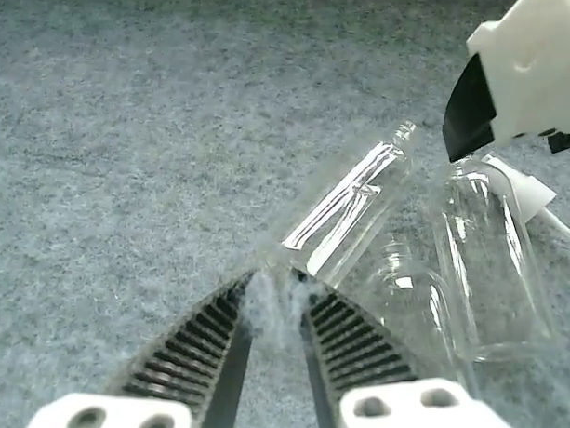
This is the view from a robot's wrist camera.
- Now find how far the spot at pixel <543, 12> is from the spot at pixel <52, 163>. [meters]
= 0.238
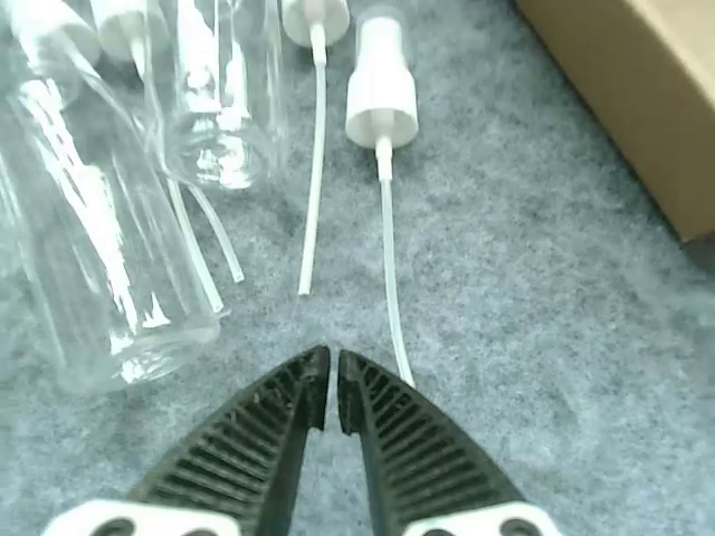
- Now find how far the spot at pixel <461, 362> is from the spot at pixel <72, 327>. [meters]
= 0.121
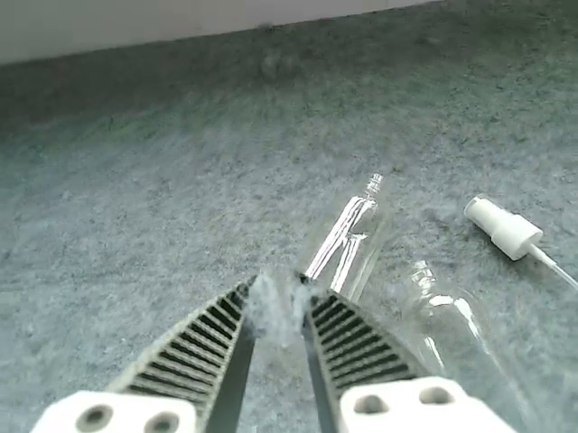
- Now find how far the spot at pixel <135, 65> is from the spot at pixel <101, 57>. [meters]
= 0.050
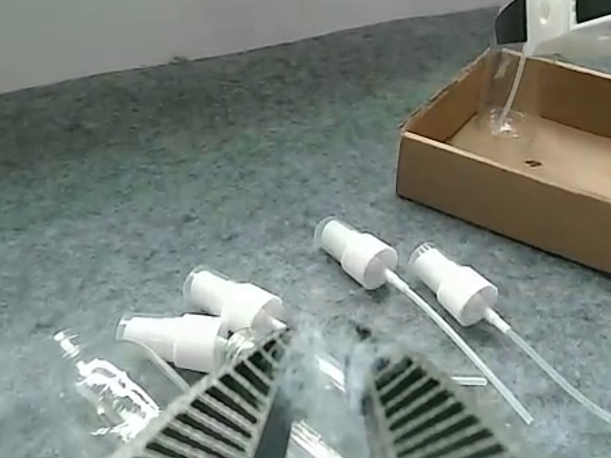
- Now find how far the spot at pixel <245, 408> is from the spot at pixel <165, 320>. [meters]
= 0.149
